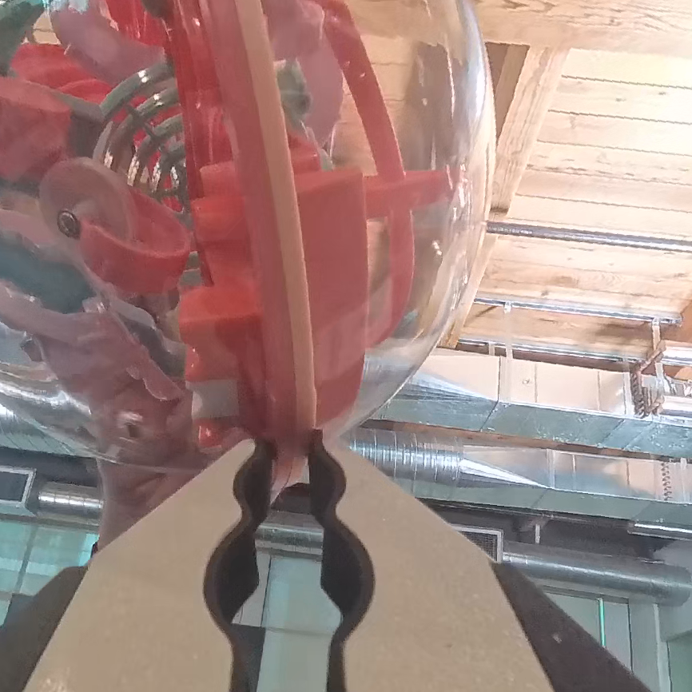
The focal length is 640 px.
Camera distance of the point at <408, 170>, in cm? It's roughly 14.3 cm from the lens.
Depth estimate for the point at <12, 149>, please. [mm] That's 130 mm.
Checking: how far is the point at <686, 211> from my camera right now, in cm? Depth: 307.5 cm.
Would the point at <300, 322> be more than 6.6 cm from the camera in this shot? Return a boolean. True
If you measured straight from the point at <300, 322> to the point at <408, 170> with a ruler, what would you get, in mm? I get 42 mm.
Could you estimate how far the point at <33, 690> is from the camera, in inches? 2.5 in, roughly.
